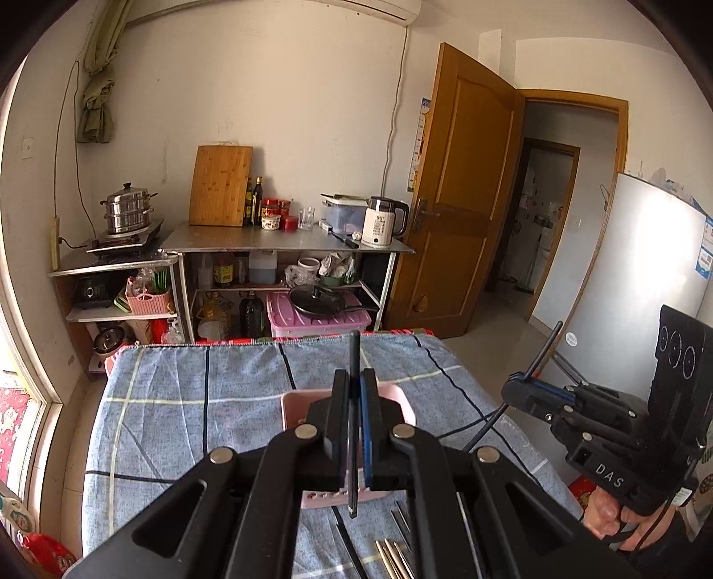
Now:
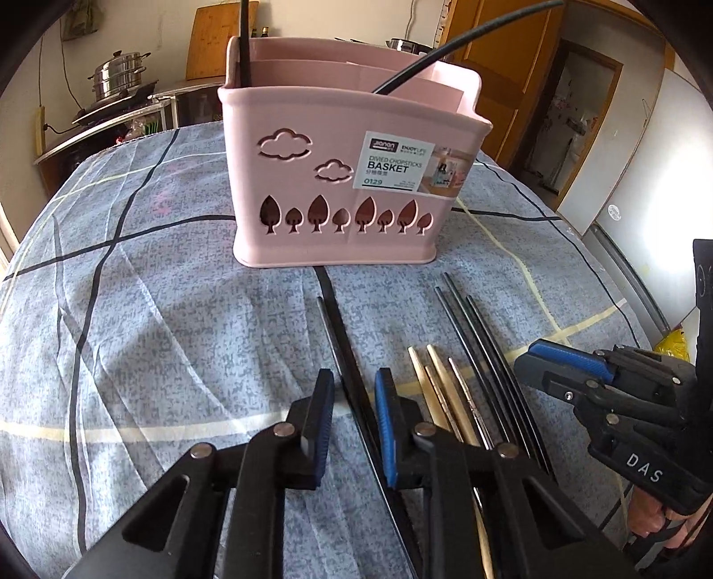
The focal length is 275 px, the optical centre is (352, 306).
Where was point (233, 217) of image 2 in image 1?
hidden
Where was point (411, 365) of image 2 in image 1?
[377, 548]
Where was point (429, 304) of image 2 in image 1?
[386, 520]
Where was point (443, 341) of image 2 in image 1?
[392, 536]
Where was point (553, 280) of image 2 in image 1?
hidden
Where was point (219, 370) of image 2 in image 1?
[300, 556]
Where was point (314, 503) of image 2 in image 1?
out of view
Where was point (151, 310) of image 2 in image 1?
hidden
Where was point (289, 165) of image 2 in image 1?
hidden
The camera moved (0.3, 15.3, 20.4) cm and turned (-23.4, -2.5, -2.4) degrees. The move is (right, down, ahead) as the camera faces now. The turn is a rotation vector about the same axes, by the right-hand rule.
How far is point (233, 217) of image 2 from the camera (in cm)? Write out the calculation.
In image 1: hidden, so can't triangulate
Depth by eye ≈ 18.9 cm
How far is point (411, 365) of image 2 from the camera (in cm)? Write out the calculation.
In image 1: (377, 548)
Lens distortion: too large to triangulate
Depth by eye ≈ 13.9 cm
